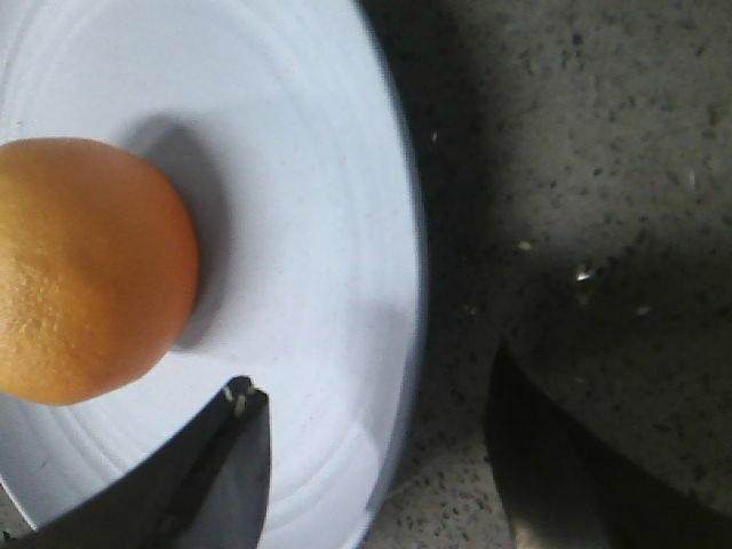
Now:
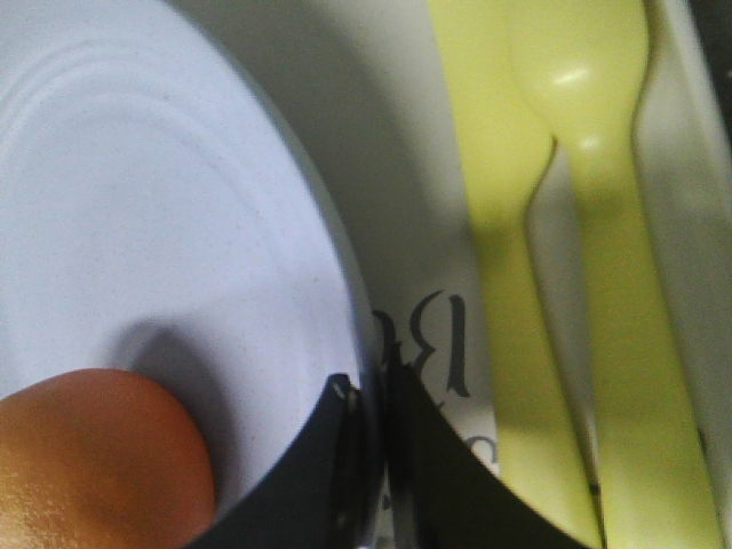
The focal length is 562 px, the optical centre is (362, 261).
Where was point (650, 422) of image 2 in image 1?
out of view
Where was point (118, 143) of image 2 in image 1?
out of view
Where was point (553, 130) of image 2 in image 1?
out of view
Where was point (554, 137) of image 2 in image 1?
out of view
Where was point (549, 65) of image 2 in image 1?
out of view
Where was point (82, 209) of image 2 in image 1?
out of view
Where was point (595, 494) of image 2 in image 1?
out of view
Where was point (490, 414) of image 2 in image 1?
out of view
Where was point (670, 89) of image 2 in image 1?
out of view
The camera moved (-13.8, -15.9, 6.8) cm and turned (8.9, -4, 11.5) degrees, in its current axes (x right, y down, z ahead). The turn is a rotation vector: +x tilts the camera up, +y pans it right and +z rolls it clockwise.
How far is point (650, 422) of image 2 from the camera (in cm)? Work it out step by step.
In image 1: out of view, so can't triangulate
Depth by eye ≈ 11.9 cm
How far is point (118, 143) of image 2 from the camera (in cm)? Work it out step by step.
In image 1: out of view, so can't triangulate
Depth by eye ≈ 17.0 cm
